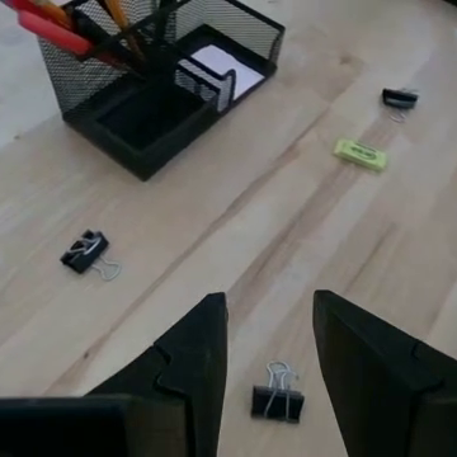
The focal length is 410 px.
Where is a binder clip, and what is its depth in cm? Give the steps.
Position in the image: (278, 396)
Endpoints: (274, 417), (283, 364)
Span in the image = sqrt((283 - 274)^2 + (417 - 364)^2) = 54 px
True span ≈ 3.6 cm
Distance = focal length * true span / span in the image = 410 * 3.6 / 54 = 27.3 cm
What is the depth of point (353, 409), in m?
0.081
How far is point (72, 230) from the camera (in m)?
0.328
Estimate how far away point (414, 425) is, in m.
0.059
